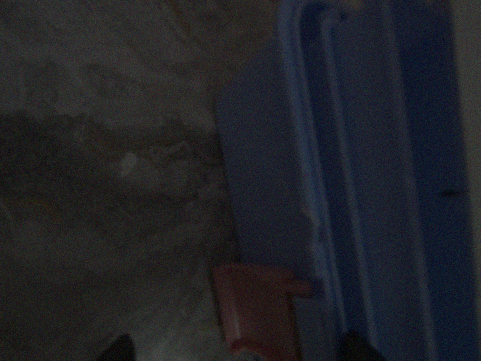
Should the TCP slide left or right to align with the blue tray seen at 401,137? My answer: right.
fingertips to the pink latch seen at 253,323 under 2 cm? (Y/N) N
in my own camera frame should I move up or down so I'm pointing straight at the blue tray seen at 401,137 Up, as the camera sees it.
